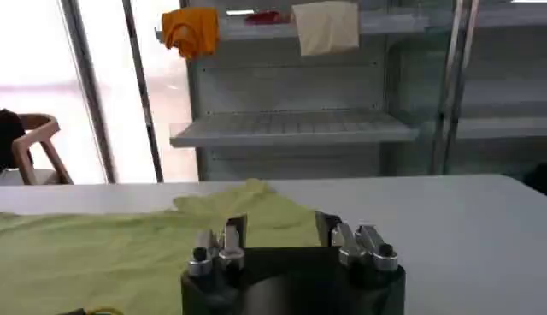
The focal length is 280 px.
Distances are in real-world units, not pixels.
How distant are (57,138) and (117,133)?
0.422m

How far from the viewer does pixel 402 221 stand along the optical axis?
36.6cm

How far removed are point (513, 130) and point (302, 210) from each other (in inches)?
40.41

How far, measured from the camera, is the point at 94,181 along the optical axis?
1833 mm

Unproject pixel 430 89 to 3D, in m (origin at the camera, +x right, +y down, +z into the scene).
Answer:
(0.513, -0.245, 0.940)

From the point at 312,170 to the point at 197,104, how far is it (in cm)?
65.2

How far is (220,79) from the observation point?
1321 millimetres

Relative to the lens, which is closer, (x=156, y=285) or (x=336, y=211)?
(x=156, y=285)

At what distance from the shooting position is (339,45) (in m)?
0.912

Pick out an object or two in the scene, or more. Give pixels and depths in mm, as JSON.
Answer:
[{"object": "yellow-green cloth", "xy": [120, 252], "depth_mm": 327}]

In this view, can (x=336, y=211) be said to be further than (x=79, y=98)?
No

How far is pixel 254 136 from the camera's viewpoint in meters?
1.023

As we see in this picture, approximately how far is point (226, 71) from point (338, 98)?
535 millimetres

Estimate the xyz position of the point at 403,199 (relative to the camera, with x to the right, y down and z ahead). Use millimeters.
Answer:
(188, 54, 417)

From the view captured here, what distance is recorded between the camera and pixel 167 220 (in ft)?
1.259

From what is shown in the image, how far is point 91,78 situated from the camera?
159.3 centimetres

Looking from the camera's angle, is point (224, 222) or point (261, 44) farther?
point (261, 44)

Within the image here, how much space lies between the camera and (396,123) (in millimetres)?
1099
